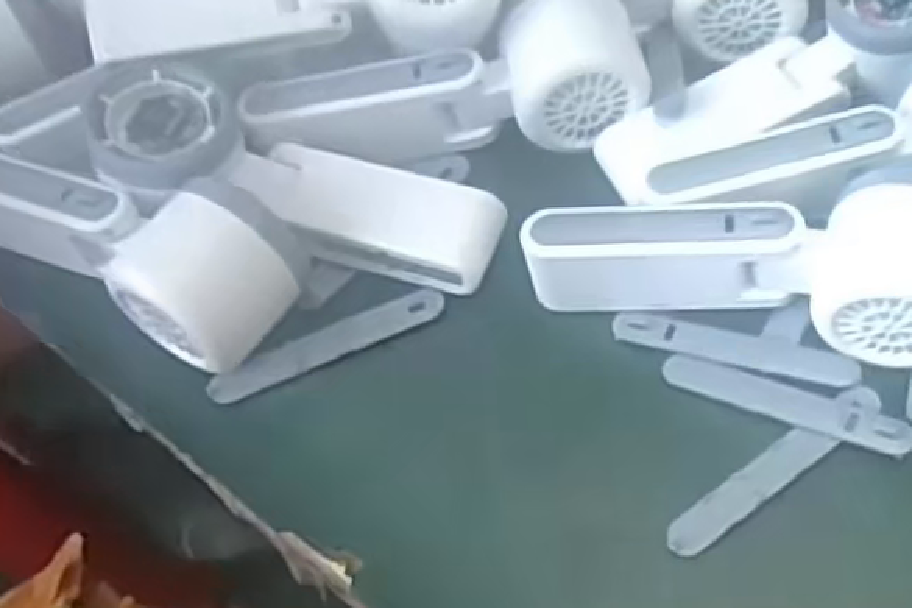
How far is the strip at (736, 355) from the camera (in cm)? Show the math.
Edge pixels: (612, 324), (862, 375)
Actual span ≈ 9.8 cm
Span in pixels = √((862 - 612)² + (375 - 324)²) = 255 px
Focal length ≈ 1070 px
Depth = focal length × actual span / span in pixels = 1070 × 9.8 / 255 = 41.1 cm
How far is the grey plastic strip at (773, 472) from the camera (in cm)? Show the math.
Edge pixels: (670, 551), (873, 390)
Actual span ≈ 9.3 cm
Span in pixels = √((873 - 670)² + (551 - 390)²) = 259 px
Depth = focal length × actual span / span in pixels = 1070 × 9.3 / 259 = 38.4 cm
